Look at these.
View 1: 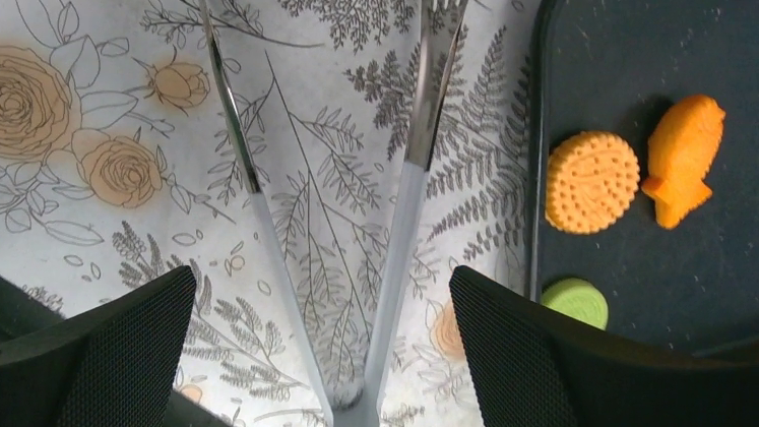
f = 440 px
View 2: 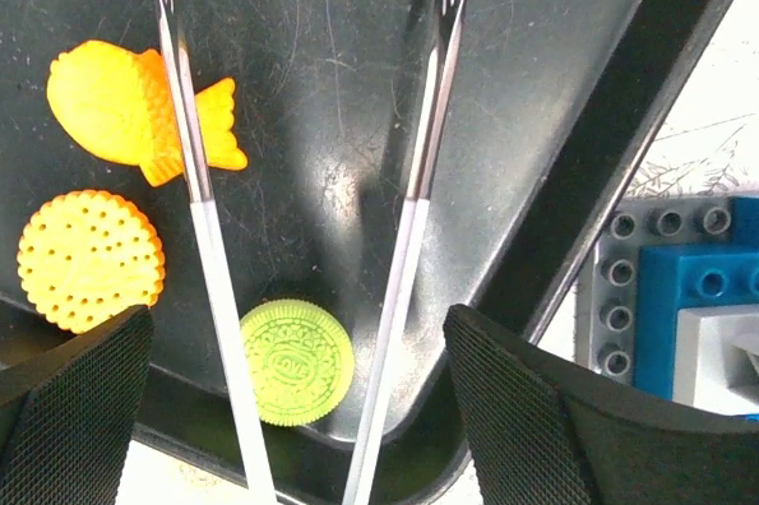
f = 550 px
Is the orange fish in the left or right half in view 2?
left
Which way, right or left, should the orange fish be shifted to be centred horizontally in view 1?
left
